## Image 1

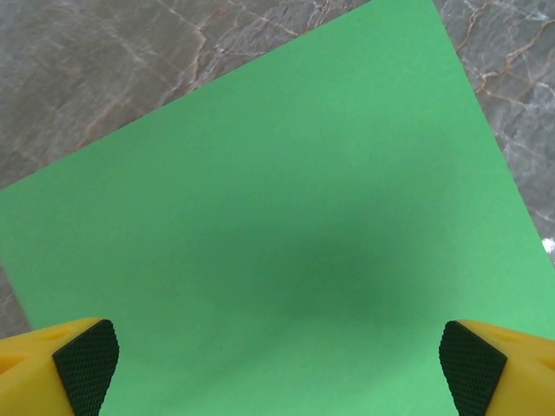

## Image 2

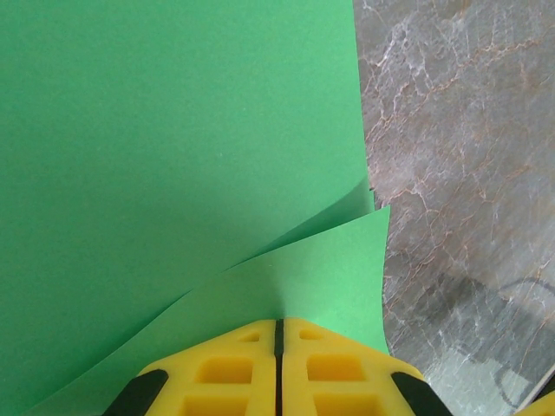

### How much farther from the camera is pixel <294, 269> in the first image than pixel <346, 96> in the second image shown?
4.1 centimetres

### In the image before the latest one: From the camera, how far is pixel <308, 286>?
12.6 centimetres

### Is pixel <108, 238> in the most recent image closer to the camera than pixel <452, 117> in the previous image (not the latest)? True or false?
true

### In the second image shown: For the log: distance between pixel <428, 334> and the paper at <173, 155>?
13.7 centimetres

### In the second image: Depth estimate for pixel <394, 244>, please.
11.4 centimetres

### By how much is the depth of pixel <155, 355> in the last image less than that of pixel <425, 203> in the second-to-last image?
4.8 centimetres

